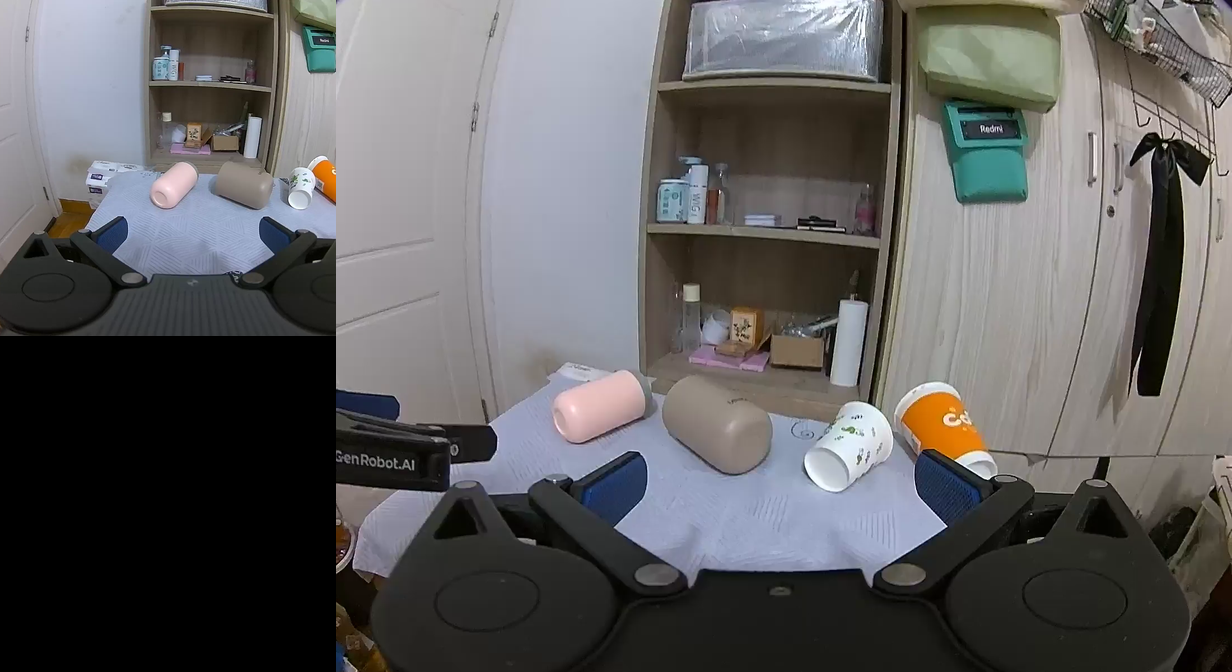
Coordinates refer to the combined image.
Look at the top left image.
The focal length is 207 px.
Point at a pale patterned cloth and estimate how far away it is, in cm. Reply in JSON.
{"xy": [188, 237], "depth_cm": 32.6}
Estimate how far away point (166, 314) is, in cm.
4.5
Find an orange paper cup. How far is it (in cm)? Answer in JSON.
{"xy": [332, 184], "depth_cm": 41.7}
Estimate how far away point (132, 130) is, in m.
1.139
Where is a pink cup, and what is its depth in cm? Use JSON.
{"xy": [174, 184], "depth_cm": 38.0}
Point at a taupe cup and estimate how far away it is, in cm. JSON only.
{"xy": [243, 184], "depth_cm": 38.4}
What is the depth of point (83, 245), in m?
0.076
